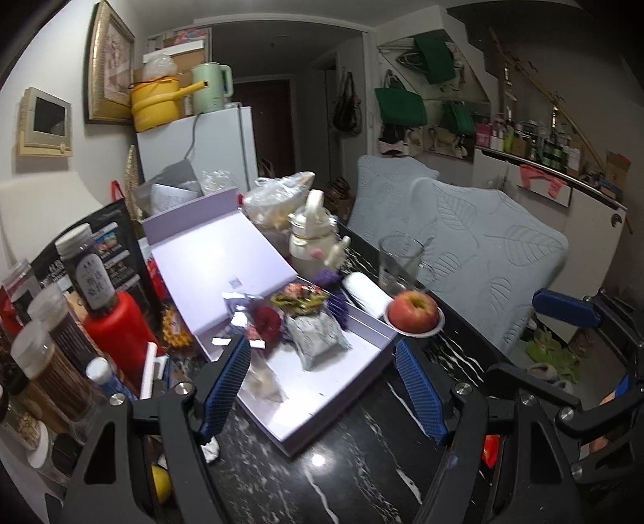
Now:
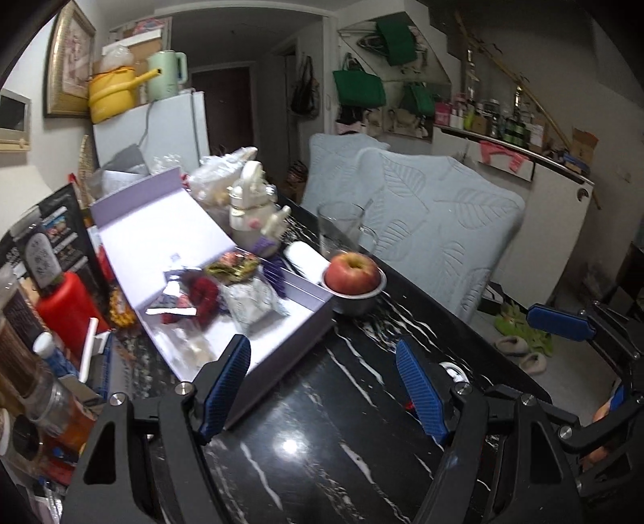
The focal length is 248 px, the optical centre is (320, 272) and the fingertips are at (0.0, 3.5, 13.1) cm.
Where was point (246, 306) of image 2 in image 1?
[313, 339]
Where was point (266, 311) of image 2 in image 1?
[331, 344]
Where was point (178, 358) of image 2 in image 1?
[246, 389]
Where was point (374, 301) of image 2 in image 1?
[431, 337]
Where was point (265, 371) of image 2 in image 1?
[332, 404]
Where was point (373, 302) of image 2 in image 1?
[430, 338]
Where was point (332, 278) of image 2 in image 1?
[396, 316]
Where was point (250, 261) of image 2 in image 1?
[317, 295]
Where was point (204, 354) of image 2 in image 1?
[269, 384]
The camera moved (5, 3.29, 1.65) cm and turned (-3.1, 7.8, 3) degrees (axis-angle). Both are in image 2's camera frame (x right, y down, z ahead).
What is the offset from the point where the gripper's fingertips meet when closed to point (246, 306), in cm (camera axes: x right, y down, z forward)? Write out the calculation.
Same point in image 1: (313, 339)
Lens distortion: too large to triangulate
Estimated depth ≈ 33.4 cm
Right of the camera ≈ -10.5 cm
Down from the camera ≈ 4.7 cm
Offset = (right, down, depth) − fingertips = (-10.5, 4.7, 33.4) − (0.0, 3.5, 13.1) = (-10.5, 1.2, 20.3) cm
Between the fingers? no
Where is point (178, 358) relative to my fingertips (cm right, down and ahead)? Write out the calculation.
Same point in image 1: (246, 389)
Lens distortion: too large to triangulate
Estimated depth ≈ 25.7 cm
Right of the camera ≈ -17.6 cm
Down from the camera ≈ 10.7 cm
Offset = (right, down, depth) − fingertips = (-17.6, 10.7, 25.7) − (0.0, 3.5, 13.1) = (-17.6, 7.2, 12.6) cm
Between the fingers? no
